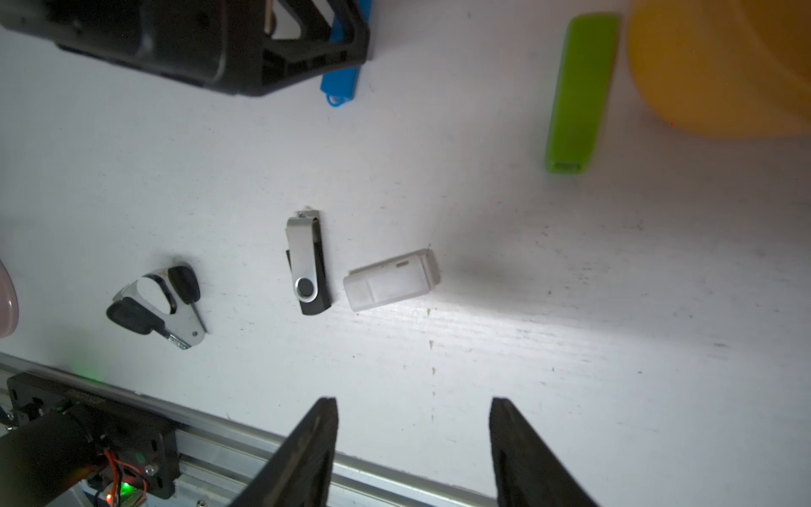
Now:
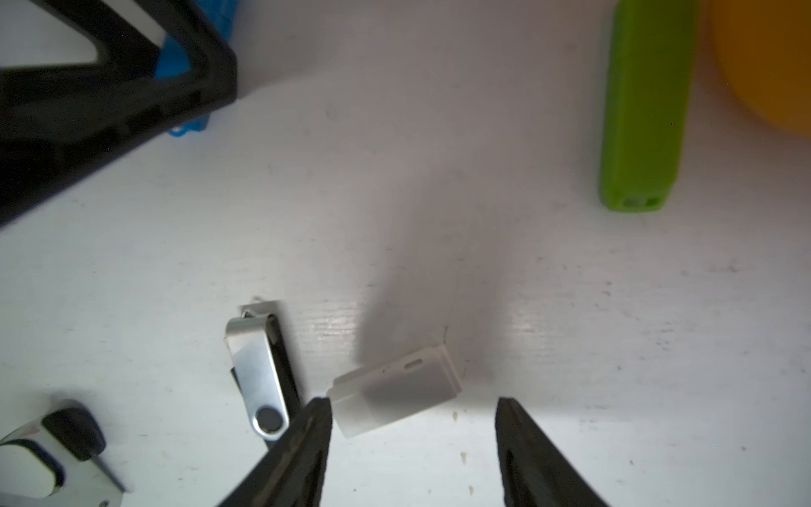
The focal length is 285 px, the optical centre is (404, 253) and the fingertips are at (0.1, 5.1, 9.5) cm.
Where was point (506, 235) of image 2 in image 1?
[476, 182]
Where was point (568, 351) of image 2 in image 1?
[513, 275]
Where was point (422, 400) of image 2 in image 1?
[406, 291]
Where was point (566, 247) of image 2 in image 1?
[517, 196]
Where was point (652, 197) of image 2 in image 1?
[577, 164]
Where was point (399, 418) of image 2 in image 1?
[390, 302]
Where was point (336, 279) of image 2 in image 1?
[360, 200]
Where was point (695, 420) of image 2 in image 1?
[605, 343]
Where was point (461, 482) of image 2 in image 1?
[427, 363]
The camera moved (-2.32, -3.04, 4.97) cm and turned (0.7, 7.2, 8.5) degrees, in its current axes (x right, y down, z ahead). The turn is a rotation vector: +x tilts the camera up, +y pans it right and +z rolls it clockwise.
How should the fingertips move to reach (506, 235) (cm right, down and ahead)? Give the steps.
In image 1: (476, 182)
Lens distortion: small
With the camera's turn undone = (476, 182) rotated by (-0.7, -7.2, -8.5) degrees = (428, 180)
Parallax in x = 428 − 506 = -78 px
Pixels from centre = 428 − 404 = 24 px
Depth = (focal length × move right − pixels from centre × move ahead) / parallax = (285 × (-2.32) − 24 × 4.97) / (-78) = (-661.2 − 119.28) / (-78) = -780.48 / (-78) = 10.0 cm
Right of the camera = (x − centre x) × depth / focal length = (506 − 404) × 10.0 / 285 = 3.6 cm
Down from the camera = (y − centre y) × depth / focal length = (235 − 253) × 10.0 / 285 = -0.6 cm
Offset = (right, down, depth) − fingertips = (3.6, -0.6, 10.0) − (0.1, 5.1, 9.5) = (3.5, -5.7, 0.5) cm
If I closed now, would that point be between the fingertips? no
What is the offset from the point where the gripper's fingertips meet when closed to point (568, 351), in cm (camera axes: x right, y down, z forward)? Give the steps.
In image 1: (513, 275)
Lens distortion: small
With the camera's turn undone = (513, 275) rotated by (-0.7, -7.2, -8.5) degrees = (476, 264)
Parallax in x = 476 − 568 = -92 px
Pixels from centre = 476 − 404 = 72 px
Depth = (focal length × move right − pixels from centre × move ahead) / parallax = (285 × (-2.32) − 72 × 4.97) / (-92) = (-661.2 − 357.84) / (-92) = -1019.04 / (-92) = 11.1 cm
Right of the camera ≈ 6.4 cm
Down from the camera ≈ 3.6 cm
Offset = (right, down, depth) − fingertips = (6.4, 3.6, 11.1) − (0.1, 5.1, 9.5) = (6.3, -1.5, 1.6) cm
If I closed now, would that point be between the fingertips? no
